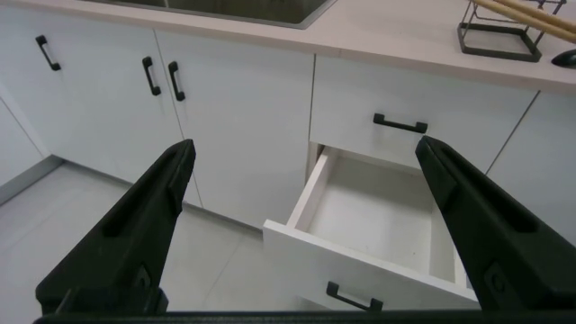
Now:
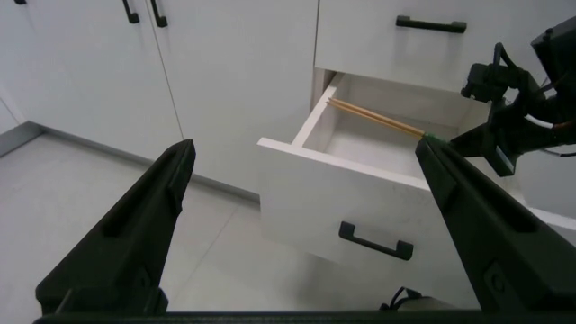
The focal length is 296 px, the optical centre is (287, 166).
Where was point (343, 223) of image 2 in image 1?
[329, 282]
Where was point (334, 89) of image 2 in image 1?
[326, 157]
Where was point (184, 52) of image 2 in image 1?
[199, 119]
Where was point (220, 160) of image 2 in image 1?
[227, 200]
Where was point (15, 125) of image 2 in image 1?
[41, 159]
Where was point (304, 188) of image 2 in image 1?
[299, 259]
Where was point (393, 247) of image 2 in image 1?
[368, 305]
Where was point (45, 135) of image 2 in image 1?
[66, 165]
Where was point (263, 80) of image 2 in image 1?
[266, 146]
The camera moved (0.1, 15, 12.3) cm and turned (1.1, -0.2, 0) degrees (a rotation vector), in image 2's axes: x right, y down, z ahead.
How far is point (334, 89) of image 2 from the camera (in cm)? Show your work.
Same point in image 1: (326, 157)
Lens distortion: small
Without the rotation = (326, 157) rotated by (-1.1, 0.2, 0) degrees = (327, 163)
Shift in y = 163 - 89 = 74 px
Pixels from centre = 163 - 166 = -3 px
Depth = (focal length * move down - pixels from centre * move ahead) / shift = (296 * 15 - (-3) * 12.3) / 74 = (4440 - (-36.9)) / 74 = 4476.9 / 74 = 60.5 cm
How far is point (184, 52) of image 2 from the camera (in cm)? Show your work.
Same point in image 1: (199, 119)
Lens distortion: small
Without the rotation = (199, 119) rotated by (-1.1, 0.2, 0) degrees = (200, 125)
Shift in y = 125 - 52 = 73 px
Pixels from centre = 125 - 166 = -41 px
Depth = (focal length * move down - pixels from centre * move ahead) / shift = (296 * 15 - (-41) * 12.3) / 73 = (4440 - (-504.3)) / 73 = 4944.3 / 73 = 67.7 cm
